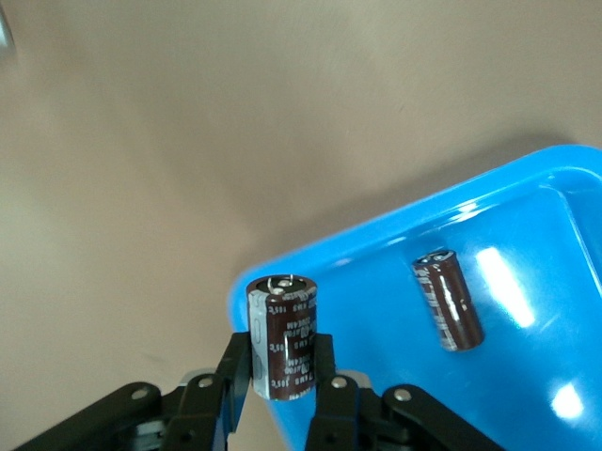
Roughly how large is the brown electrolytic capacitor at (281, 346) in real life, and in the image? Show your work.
Physical size ≈ 5.2 cm
Edge pixels: (281, 274), (281, 400)
Size in pixels = 400 - 274 = 126 px
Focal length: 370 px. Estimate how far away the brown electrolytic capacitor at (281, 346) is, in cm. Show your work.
Depth = focal length · physical size / size in pixels = 370 · 5.2 / 126 = 15.3 cm
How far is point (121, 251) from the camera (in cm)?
31.9
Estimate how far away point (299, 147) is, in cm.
26.7
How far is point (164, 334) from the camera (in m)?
0.323
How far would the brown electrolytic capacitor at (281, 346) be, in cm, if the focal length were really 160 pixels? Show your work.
Depth = focal length · physical size / size in pixels = 160 · 5.2 / 126 = 6.6 cm
